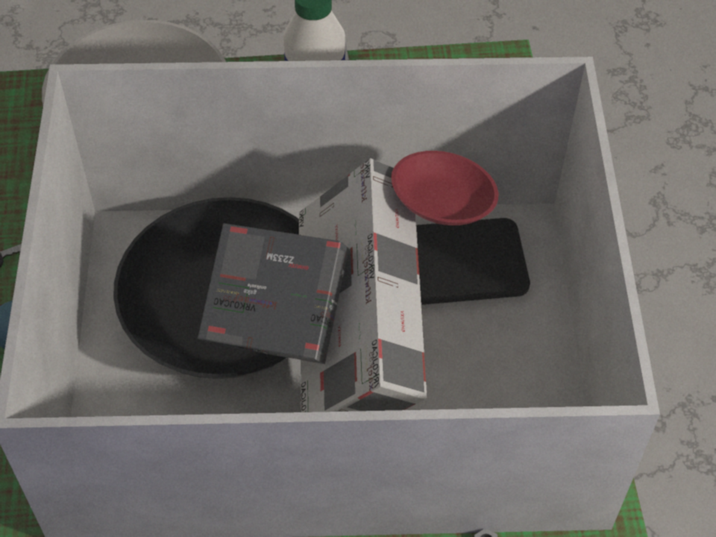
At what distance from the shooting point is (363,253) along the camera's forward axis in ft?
2.875

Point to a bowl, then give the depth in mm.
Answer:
(444,187), 923 mm

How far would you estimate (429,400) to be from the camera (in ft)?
3.126

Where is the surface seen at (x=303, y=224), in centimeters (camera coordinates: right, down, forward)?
(-4.1, -3.4, 95.4)

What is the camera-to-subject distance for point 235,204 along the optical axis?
1.008m

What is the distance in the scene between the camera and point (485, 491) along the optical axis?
839mm

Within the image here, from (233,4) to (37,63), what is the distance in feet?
1.343

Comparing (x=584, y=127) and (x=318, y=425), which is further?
(x=584, y=127)

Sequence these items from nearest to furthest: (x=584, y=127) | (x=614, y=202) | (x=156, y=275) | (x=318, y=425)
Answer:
(x=318, y=425), (x=614, y=202), (x=584, y=127), (x=156, y=275)

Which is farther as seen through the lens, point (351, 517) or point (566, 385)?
point (566, 385)

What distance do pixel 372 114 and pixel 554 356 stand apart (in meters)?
0.234

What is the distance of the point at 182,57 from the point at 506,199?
320 millimetres

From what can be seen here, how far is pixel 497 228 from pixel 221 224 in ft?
0.743

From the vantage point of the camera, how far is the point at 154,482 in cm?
81.5

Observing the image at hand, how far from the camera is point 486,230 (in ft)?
3.399

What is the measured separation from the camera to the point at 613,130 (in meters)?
2.362

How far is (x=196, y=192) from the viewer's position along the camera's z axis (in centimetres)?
103.9

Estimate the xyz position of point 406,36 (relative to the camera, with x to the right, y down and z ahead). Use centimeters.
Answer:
(9.7, -46.3, 250.3)
